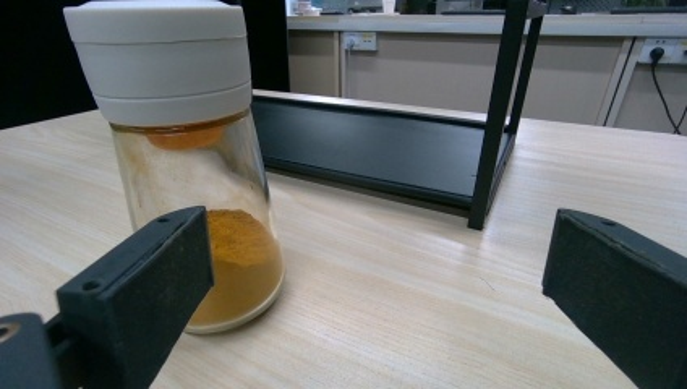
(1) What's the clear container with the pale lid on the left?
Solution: It's a jar partly filled with an orange-brown powder.
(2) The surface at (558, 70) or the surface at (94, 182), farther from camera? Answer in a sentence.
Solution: Measured from the camera, the farther of the surface at (558, 70) and the surface at (94, 182) is the surface at (558, 70).
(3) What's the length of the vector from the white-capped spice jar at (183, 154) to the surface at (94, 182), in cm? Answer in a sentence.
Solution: The 3D distance between the white-capped spice jar at (183, 154) and the surface at (94, 182) comes to 27.0 centimetres.
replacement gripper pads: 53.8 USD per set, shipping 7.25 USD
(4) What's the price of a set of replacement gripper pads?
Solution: 53.8 USD per set
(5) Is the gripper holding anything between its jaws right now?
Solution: No, nothing gripped.
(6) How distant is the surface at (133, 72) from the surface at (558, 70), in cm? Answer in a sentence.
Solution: The distance from the surface at (558, 70) to the surface at (133, 72) is 147.6 centimetres.
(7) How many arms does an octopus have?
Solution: Eight arms
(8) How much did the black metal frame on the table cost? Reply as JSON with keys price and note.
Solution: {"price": null, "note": "can't tell from the photo"}
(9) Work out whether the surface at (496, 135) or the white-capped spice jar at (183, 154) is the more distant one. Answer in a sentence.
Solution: Of the surface at (496, 135) and the white-capped spice jar at (183, 154), the camera is farther from the surface at (496, 135).
